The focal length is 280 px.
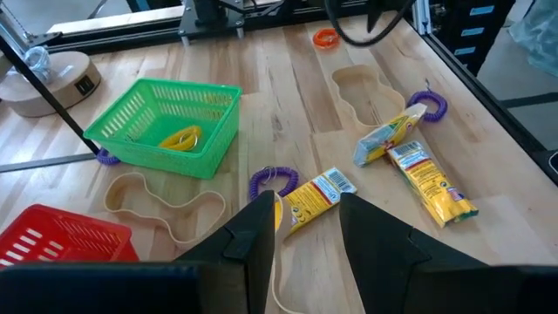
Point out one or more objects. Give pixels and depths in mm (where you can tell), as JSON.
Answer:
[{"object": "pale tan band", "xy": [166, 209]}, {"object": "yellow crayon pack", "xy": [319, 196], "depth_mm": 279}, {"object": "green basket", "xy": [148, 113], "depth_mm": 386}, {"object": "red basket", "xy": [61, 240], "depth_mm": 269}]

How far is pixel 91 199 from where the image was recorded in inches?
12.73

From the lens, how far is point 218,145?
313 mm

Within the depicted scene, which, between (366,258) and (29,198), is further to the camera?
(29,198)

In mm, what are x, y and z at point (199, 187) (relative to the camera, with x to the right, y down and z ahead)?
(-92, 31, 319)

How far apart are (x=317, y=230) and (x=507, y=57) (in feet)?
7.59

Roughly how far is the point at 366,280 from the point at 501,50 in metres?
2.51

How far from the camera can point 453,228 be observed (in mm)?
258

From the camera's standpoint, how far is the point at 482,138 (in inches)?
12.74

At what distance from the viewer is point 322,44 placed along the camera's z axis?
49.0 cm

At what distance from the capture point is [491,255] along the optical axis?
0.786 ft

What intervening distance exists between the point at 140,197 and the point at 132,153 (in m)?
0.05

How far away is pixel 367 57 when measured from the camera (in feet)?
1.50

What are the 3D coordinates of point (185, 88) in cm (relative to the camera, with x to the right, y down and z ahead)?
(-12.2, -9.0, 36.0)

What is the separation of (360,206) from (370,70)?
1.244 ft

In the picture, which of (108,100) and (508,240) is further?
(108,100)

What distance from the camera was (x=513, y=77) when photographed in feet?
5.69

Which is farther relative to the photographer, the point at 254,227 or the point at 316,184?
the point at 316,184
